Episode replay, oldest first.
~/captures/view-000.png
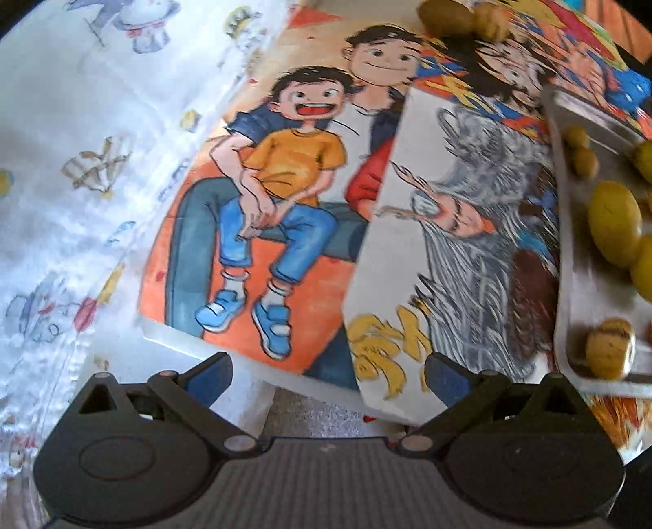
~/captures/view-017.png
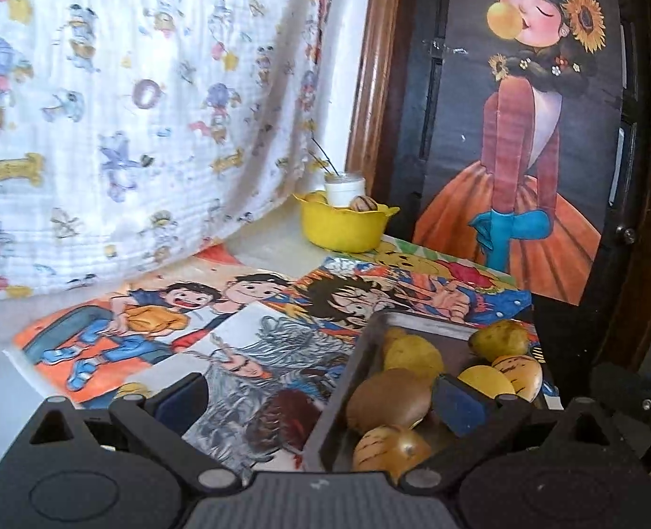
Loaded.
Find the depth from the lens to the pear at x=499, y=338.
It's about 13.6 inches away.
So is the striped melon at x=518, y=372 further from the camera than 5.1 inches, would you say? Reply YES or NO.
YES.
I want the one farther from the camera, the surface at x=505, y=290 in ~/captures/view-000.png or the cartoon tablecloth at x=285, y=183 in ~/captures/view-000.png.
It would be the cartoon tablecloth at x=285, y=183 in ~/captures/view-000.png.
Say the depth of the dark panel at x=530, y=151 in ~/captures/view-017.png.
33.7 inches, roughly.
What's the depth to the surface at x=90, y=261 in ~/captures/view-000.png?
Roughly 5.1 inches from the viewpoint.
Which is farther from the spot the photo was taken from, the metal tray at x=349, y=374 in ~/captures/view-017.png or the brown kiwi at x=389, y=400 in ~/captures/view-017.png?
Probably the metal tray.
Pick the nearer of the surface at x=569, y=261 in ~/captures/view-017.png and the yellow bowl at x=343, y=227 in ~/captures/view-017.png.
It looks like the yellow bowl at x=343, y=227 in ~/captures/view-017.png is nearer.
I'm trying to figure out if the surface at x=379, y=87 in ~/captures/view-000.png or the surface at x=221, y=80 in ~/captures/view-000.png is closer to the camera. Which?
Closer: the surface at x=221, y=80 in ~/captures/view-000.png
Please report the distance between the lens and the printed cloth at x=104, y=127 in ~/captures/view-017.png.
I'd estimate 10.9 inches.
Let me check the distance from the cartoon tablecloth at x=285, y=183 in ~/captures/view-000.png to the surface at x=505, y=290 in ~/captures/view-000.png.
Estimated: 6.8 inches.
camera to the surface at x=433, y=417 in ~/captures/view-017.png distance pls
It's about 10.6 inches away.
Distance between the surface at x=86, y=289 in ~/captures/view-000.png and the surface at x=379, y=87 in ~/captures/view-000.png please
Roughly 10.8 inches.
